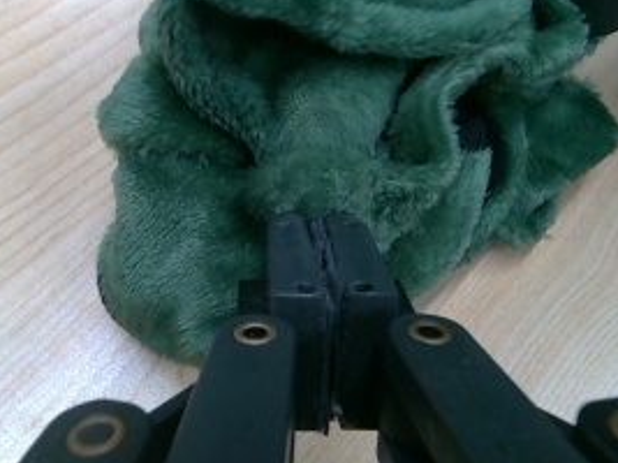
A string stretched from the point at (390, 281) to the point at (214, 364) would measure 3.1cm.
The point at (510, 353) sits 16.3cm from the camera.
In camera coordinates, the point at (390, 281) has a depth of 8.1cm.
